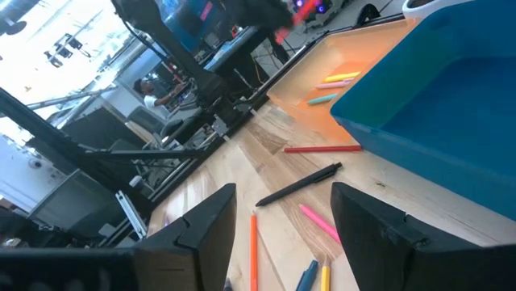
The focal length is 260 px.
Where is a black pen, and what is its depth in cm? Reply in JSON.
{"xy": [323, 174], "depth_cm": 35.1}
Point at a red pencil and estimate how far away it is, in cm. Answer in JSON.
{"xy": [343, 148], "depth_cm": 36.3}
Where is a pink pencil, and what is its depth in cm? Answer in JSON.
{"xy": [328, 229], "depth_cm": 28.4}
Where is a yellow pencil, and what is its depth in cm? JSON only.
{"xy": [325, 277], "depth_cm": 24.3}
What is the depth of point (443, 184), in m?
0.23
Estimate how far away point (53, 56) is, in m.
3.32
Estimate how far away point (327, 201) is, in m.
0.32
